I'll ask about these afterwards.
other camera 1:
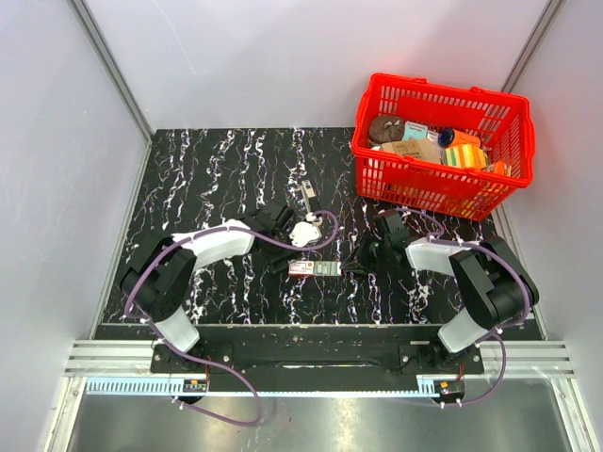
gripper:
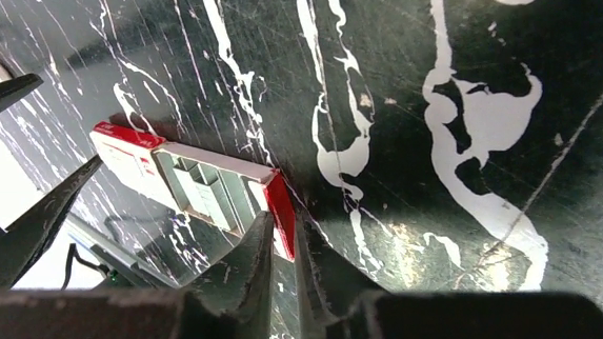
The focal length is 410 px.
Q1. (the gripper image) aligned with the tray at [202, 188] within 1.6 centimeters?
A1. No.

